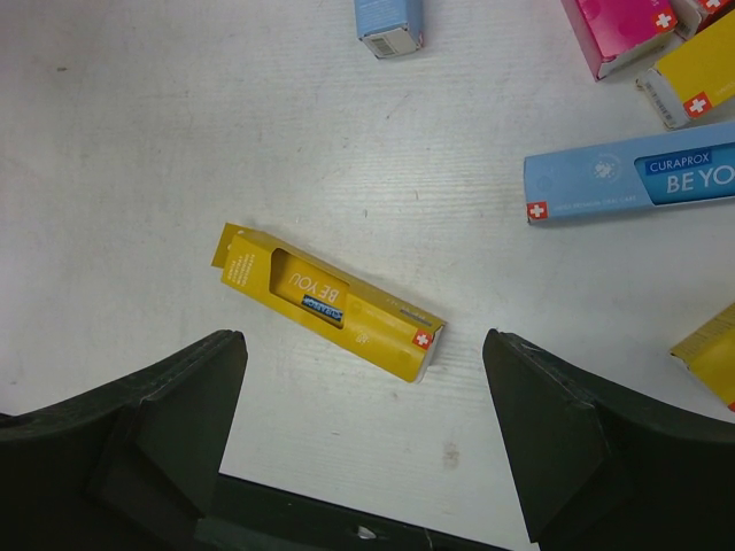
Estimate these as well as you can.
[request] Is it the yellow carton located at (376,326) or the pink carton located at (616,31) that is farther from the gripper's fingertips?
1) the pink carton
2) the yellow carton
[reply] 1
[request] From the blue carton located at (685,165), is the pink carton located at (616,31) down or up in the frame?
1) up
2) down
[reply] 1
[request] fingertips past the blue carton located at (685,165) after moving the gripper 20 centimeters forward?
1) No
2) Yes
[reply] 2
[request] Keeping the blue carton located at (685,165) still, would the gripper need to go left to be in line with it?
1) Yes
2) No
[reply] 2
